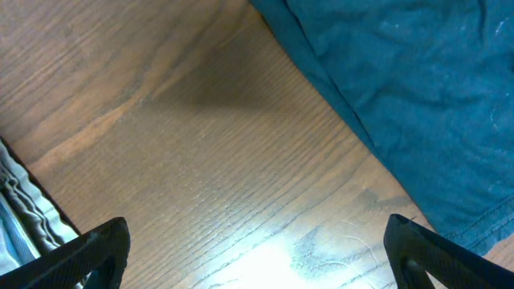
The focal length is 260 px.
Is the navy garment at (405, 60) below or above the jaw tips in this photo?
above
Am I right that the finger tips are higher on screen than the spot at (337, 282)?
yes
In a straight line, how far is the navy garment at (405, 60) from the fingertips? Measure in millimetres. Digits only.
219
